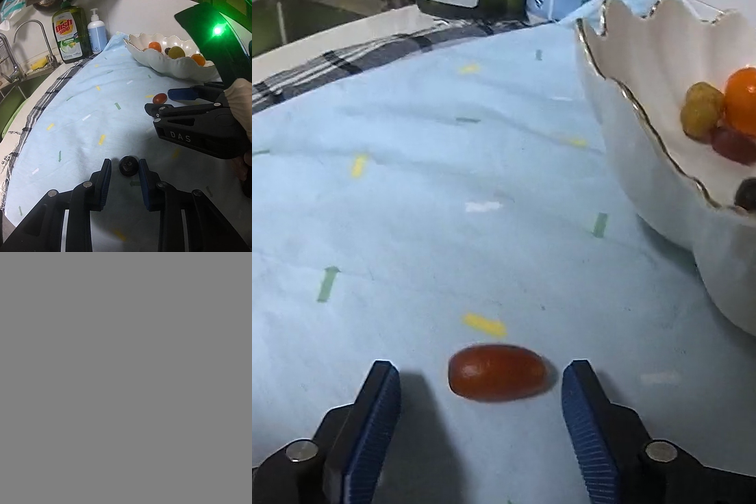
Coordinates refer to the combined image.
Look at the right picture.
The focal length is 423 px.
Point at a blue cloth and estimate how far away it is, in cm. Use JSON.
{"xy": [338, 209], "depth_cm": 17.2}
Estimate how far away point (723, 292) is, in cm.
11.7
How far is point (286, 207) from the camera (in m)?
0.172
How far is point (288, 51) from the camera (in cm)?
30.5
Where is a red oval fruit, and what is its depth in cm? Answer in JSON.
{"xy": [499, 381], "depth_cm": 12.0}
